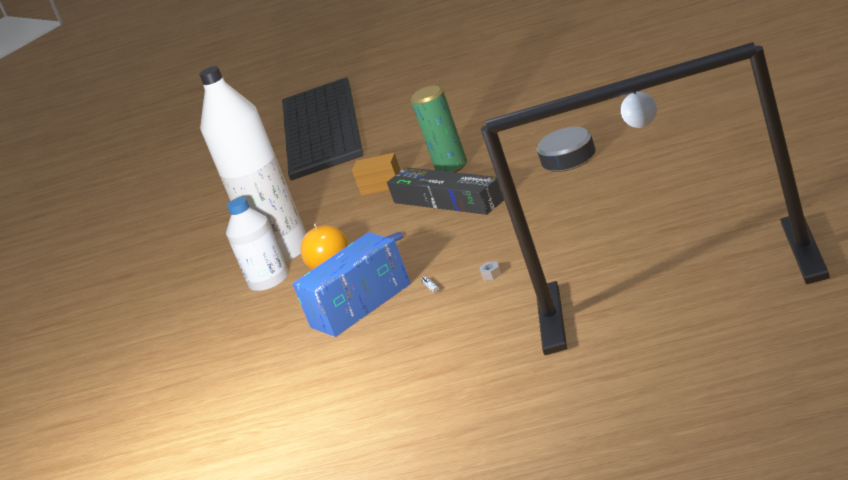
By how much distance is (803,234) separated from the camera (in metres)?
2.07

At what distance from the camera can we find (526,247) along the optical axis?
6.831ft

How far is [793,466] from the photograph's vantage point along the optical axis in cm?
173.4

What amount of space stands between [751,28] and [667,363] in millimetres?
953

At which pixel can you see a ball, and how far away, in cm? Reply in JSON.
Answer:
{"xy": [638, 109], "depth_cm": 198.4}

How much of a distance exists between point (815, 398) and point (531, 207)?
70.6 cm

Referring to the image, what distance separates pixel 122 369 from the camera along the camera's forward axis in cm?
240.1

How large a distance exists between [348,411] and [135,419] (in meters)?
0.34

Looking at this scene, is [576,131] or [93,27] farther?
[93,27]

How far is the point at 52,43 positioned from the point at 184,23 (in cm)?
39.6

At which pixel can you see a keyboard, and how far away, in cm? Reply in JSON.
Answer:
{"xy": [320, 129], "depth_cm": 292.4}

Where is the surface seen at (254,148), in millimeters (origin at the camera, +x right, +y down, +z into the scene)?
(-250, -135, 2463)

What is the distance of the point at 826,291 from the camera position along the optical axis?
2.00 m

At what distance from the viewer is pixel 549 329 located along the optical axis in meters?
2.10

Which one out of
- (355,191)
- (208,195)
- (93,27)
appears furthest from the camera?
(93,27)

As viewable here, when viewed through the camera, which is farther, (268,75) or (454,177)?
(268,75)

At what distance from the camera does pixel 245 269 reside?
247.1 centimetres

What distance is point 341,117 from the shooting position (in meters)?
2.94

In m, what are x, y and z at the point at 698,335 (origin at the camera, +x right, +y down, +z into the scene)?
(0.329, 0.114, 2.004)
